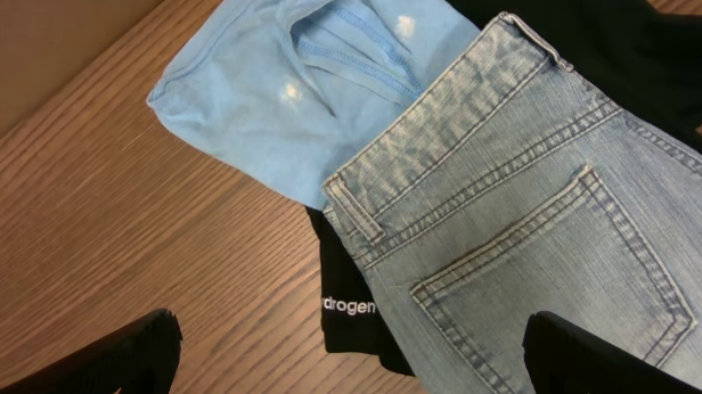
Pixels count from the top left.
Question: Quick one: the spot at pixel column 204, row 48 or the spot at pixel column 470, row 296, which is farther out from the camera?
Answer: The spot at pixel column 204, row 48 lies farther out.

Question: Can you tell how far the spot at pixel column 23, row 297 is from the camera?
Answer: Somewhere near 12.0 inches.

Question: What distance separates the spot at pixel column 21, row 205 from the camera?
Answer: Close to 12.3 inches.

Question: Let me know the depth of the spot at pixel column 104, row 255.
Answer: The spot at pixel column 104, row 255 sits about 11.8 inches away.

